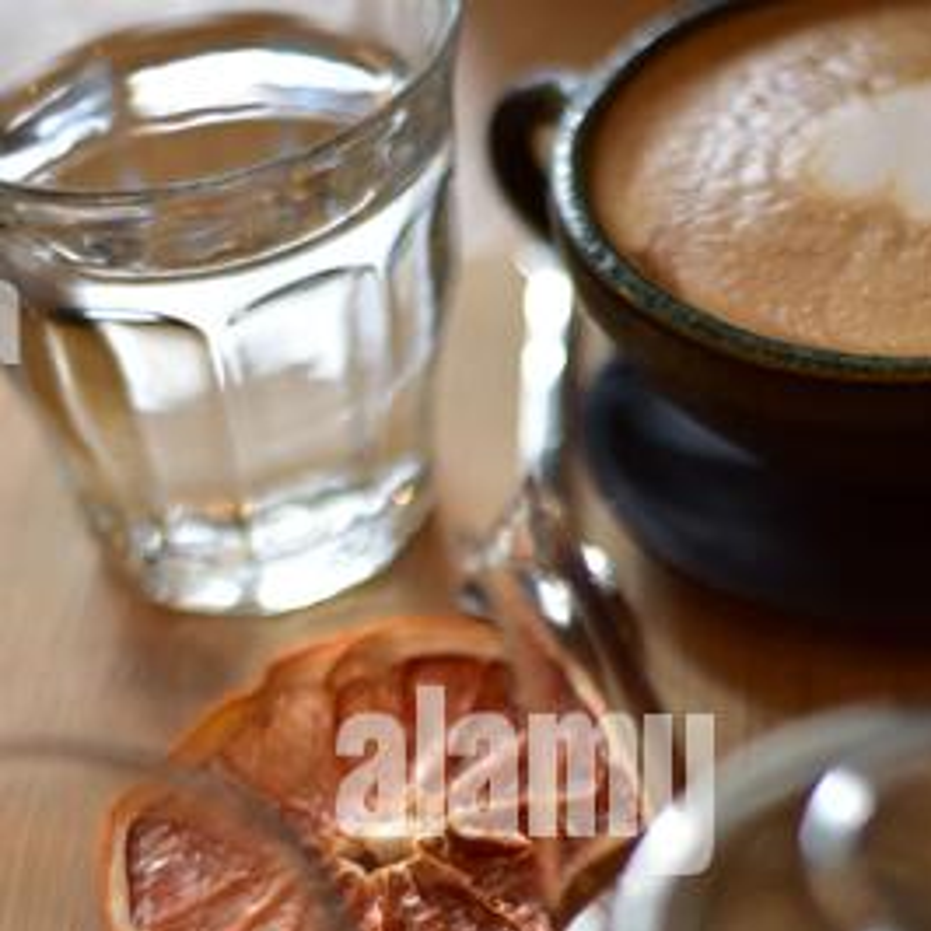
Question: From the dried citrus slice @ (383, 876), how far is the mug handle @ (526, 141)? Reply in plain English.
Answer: I'd say 15.2 cm.

